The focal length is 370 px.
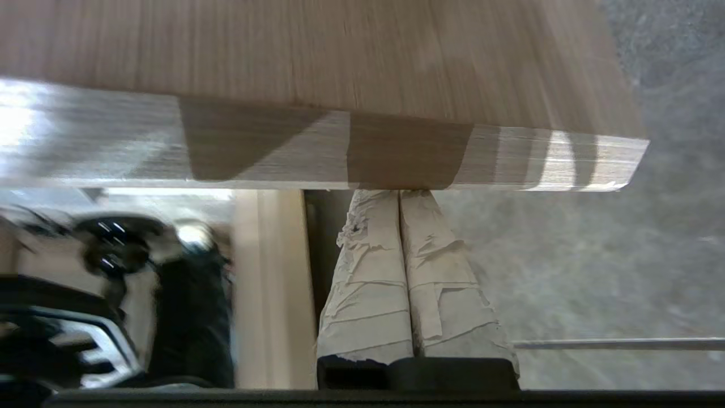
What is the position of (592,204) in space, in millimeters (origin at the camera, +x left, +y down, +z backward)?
(-146, 0, -231)

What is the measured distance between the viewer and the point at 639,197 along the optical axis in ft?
0.675

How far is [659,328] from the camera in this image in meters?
0.196

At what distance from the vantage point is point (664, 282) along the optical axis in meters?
0.194

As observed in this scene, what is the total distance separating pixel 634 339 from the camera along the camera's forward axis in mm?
207

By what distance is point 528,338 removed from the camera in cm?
26.9

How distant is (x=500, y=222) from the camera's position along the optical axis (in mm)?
298

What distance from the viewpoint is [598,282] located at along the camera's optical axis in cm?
22.5

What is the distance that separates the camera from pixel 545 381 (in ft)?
0.846

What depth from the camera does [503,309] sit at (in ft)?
0.963
